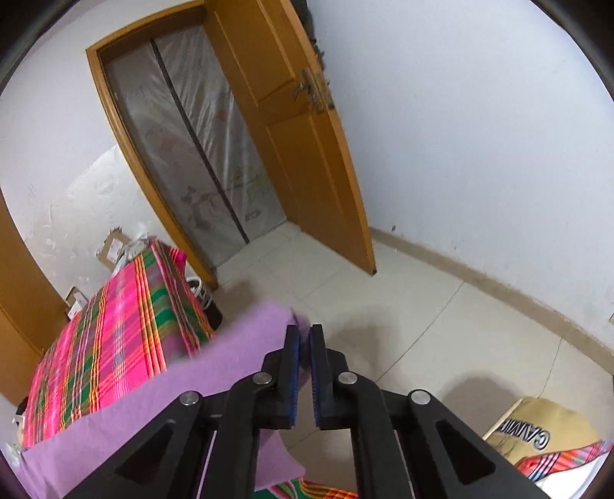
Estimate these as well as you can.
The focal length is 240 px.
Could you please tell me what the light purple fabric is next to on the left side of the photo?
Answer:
A brightly coloured plaid cloth
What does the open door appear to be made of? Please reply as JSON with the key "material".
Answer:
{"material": "wood"}
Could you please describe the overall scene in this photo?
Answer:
The photo shows a room with white walls and a pale tiled floor, where a wooden door stands open beside a doorway covered with clear plastic sheeting. A bright plaid cloth is draped on the left, and a black gripper in the foreground is at a piece of light purple fabric. A tan item with dark printing lies at the lower right.
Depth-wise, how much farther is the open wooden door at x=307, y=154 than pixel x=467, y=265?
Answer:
16.9 cm.
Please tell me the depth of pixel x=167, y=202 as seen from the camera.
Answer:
141.6 cm.
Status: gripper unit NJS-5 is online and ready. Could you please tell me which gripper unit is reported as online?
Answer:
The gripper unit reported as online is NJS-5.
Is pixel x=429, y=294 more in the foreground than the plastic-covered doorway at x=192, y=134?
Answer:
Yes.
